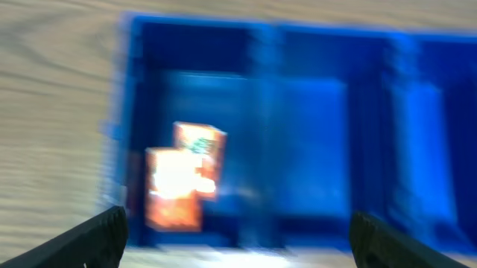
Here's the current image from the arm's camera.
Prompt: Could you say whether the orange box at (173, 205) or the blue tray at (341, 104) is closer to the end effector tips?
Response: The orange box

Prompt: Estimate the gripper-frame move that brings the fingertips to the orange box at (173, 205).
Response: Left 0.053 m, down 0.063 m and forward 0.074 m

